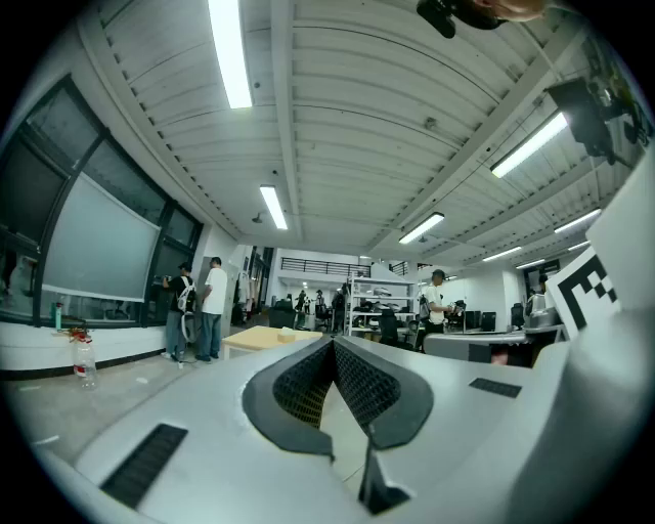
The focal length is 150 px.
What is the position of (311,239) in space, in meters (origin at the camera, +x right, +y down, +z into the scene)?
(-0.497, -0.588, 4.090)

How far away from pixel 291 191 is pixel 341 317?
381.6 centimetres

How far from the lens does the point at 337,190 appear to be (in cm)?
219.1

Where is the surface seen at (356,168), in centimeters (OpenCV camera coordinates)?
(33.1, -117.4, 175.0)

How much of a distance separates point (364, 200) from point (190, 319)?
12.258 feet

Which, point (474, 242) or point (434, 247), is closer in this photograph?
point (474, 242)

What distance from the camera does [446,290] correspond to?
5726 millimetres

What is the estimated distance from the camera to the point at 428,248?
3917 millimetres

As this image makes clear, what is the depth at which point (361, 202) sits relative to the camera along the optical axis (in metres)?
2.40

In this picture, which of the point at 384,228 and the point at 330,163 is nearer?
the point at 330,163

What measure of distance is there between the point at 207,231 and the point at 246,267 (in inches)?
84.35

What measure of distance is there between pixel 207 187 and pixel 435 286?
405.6cm

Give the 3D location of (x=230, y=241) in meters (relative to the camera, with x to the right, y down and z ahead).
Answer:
(-2.572, -0.541, 3.586)

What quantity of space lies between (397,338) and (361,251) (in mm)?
2350

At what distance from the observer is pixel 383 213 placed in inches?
103.37

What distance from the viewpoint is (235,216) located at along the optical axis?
305.8cm

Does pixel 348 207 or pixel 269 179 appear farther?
pixel 348 207

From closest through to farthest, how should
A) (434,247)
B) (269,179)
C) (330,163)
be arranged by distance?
(330,163) → (269,179) → (434,247)

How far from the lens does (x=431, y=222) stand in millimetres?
2096

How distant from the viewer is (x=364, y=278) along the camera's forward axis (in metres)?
3.57

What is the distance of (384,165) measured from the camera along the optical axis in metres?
1.64

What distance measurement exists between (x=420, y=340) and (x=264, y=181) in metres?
3.37

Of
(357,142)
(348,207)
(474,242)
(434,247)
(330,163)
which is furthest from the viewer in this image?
(434,247)
